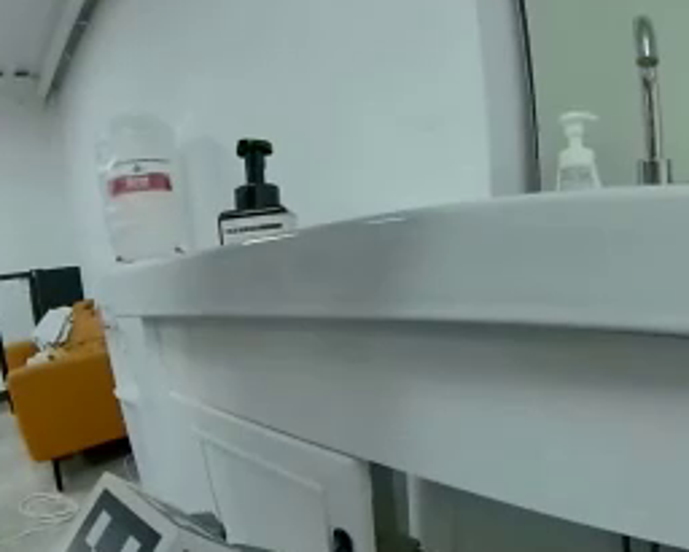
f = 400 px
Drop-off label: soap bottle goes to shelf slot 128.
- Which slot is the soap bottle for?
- Shelf slot 128
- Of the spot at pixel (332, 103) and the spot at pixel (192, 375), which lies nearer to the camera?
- the spot at pixel (192, 375)
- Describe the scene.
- A white sink counter seen from low down fills much of the view, with a large translucent container and pump bottles on it and a metal faucet at the right. Below it is a white cabinet. An orange sofa stands on the floor in the background at the left.
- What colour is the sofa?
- The sofa is orange.
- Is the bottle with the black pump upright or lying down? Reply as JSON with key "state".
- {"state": "upright"}
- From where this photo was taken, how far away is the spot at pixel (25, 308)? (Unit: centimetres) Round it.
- approximately 278 centimetres
